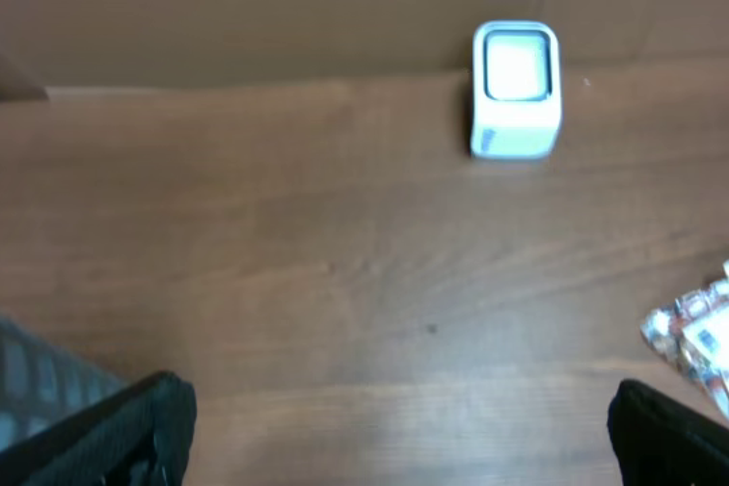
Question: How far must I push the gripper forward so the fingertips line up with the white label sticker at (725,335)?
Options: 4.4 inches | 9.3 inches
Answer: 9.3 inches

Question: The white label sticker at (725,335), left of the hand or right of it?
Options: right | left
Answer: right

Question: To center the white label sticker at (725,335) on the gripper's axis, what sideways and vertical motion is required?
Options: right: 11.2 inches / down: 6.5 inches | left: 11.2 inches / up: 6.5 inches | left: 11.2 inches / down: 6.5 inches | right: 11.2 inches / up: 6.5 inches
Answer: right: 11.2 inches / down: 6.5 inches

